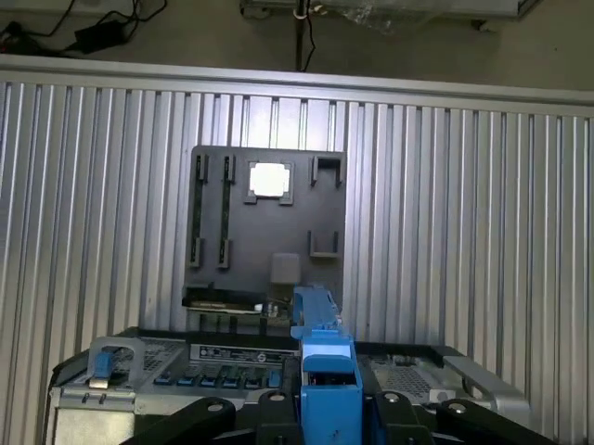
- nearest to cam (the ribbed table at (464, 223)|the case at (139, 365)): the case
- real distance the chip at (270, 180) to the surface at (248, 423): 15.5 inches
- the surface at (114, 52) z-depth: 52.4 inches
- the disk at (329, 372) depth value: 4.3 inches
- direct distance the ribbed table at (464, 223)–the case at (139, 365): 16.8 inches
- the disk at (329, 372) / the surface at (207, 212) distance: 15.4 inches
